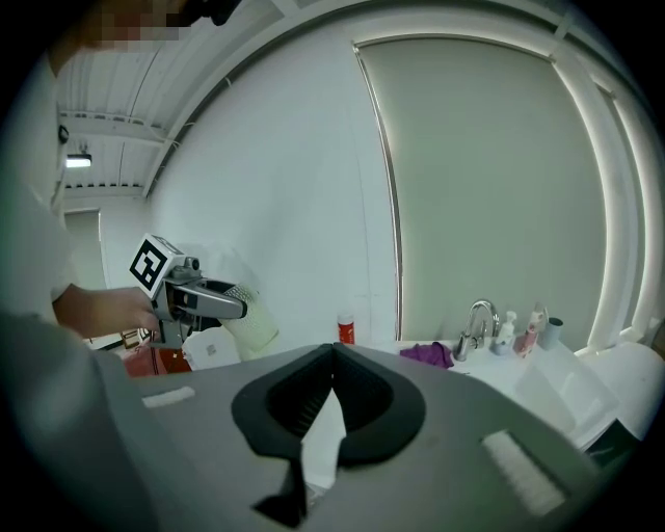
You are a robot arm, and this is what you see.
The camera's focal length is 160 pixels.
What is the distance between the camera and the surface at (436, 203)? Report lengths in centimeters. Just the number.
60.4
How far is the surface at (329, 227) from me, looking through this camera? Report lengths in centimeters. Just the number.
62.7
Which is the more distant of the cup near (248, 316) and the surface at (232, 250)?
surface at (232, 250)
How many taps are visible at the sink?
There is one tap visible at the sink.
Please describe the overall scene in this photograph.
The photograph shows a white-walled room with a sink area and a large pale blind or panel behind it, viewed through a wide-angle lens. On the left, a person's hand holds a gripper device bearing a black-and-white square marker, next to a pale translucent item. Black gripper jaws occupy the lower centre, while a cloth, bottles and a tap can be seen around the sink on the right.
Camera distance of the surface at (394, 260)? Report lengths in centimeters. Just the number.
55.9
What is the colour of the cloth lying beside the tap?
Purple.
